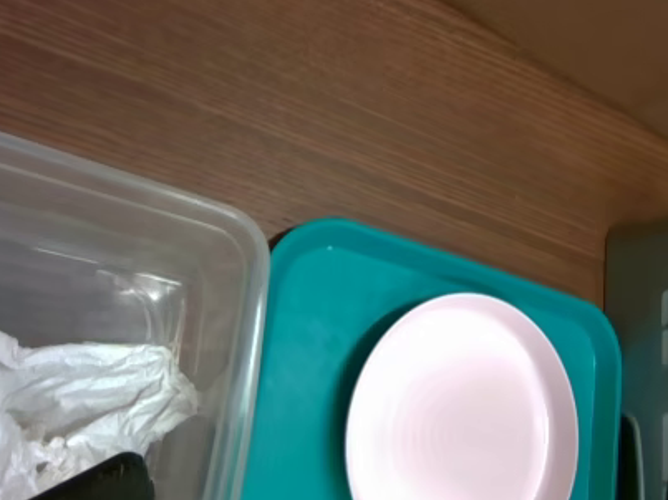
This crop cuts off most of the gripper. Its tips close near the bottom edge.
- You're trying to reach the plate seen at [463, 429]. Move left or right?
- right
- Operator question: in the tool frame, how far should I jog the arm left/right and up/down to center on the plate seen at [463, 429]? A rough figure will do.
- right: 4 centimetres; down: 17 centimetres
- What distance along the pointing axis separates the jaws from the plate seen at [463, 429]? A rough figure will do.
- 22 centimetres
